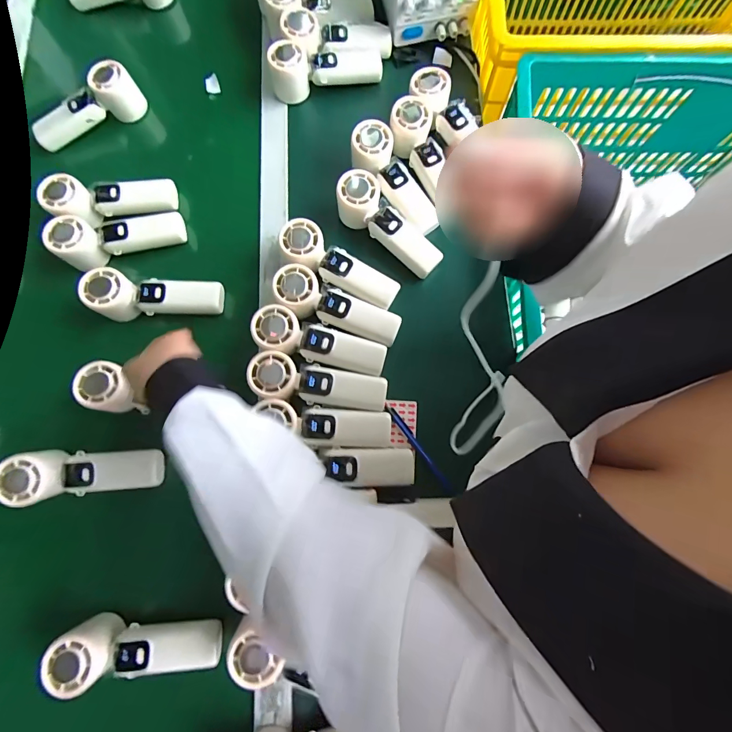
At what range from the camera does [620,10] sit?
823 mm

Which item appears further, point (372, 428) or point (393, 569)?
point (372, 428)

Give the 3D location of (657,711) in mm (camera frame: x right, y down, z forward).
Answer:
(84, 100, 103)

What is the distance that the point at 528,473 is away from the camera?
183mm

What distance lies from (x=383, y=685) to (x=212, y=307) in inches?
17.13

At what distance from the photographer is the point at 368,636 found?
19.1cm

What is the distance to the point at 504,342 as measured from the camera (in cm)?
47.6

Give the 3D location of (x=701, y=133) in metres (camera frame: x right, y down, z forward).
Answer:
(0.560, -0.388, 0.597)

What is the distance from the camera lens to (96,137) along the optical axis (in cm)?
56.9

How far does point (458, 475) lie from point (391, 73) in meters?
0.61

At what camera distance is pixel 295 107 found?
56.0 cm

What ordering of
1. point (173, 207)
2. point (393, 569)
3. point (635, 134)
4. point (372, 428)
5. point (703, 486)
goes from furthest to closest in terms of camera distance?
point (635, 134) → point (173, 207) → point (372, 428) → point (393, 569) → point (703, 486)

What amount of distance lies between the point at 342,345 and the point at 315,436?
116 mm

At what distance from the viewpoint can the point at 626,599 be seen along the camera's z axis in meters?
0.13

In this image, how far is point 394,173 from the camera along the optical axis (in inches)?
19.17

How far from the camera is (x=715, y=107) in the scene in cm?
55.2

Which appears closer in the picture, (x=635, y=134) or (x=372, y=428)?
(x=372, y=428)

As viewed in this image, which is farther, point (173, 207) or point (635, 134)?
point (635, 134)

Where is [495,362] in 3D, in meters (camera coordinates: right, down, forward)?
(0.168, -0.004, 0.464)

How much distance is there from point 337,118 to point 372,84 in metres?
0.07

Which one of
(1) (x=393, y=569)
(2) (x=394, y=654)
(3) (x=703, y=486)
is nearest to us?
(3) (x=703, y=486)

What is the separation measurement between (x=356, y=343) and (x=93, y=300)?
33.1cm

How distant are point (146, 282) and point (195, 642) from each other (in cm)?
43.6
